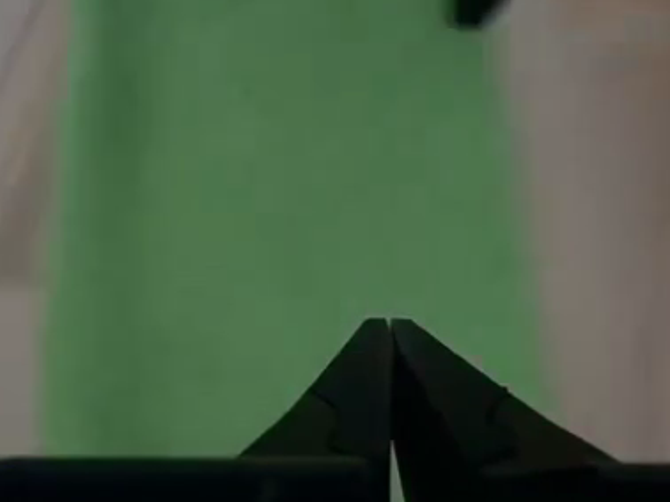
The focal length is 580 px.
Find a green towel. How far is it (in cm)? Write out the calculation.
Position in the image: (288, 185)
Opposite edges: (59, 192), (511, 192)
Span in the image = 511 - 59 = 452 px
Real span ≈ 18.5 cm
Distance = focal length · real span / span in the image = 580 · 18.5 / 452 = 23.7 cm
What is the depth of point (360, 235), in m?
0.232
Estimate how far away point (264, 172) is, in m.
0.237
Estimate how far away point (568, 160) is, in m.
0.247
